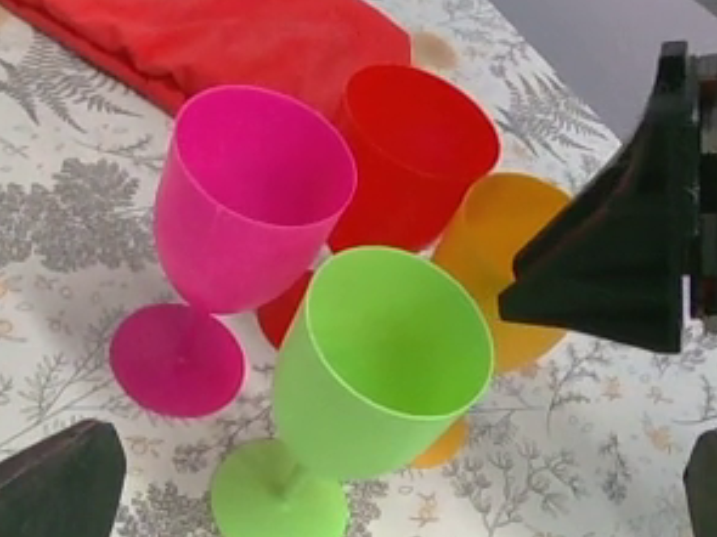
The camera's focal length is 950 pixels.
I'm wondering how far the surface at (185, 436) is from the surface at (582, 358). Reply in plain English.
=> The segment joining the surface at (582, 358) and the surface at (185, 436) has a length of 292mm.
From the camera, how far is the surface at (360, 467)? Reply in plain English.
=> The camera is separated from the surface at (360, 467) by 391mm.
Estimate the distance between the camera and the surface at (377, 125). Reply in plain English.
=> The camera depth at the surface at (377, 125) is 513mm.
